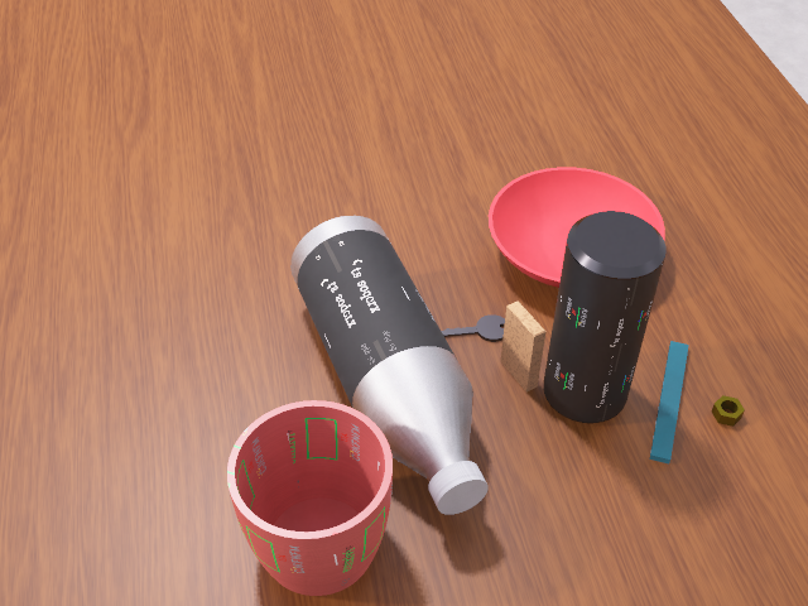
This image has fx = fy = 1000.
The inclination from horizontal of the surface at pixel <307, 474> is 78 degrees.
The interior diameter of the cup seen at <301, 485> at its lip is 7.6cm.
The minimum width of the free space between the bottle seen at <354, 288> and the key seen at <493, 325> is 2.3cm.
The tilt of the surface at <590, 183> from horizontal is 58 degrees.
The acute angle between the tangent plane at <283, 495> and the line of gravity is 14 degrees.
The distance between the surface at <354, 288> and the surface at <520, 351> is 11.1cm.
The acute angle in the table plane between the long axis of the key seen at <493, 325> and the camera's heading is 67 degrees.
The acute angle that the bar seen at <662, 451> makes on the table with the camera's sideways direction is 72 degrees.
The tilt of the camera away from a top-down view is 44 degrees.
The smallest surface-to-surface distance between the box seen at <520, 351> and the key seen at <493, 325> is 1.6cm.
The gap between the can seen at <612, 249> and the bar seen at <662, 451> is 2.0cm.
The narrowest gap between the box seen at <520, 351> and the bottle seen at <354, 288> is 4.1cm.
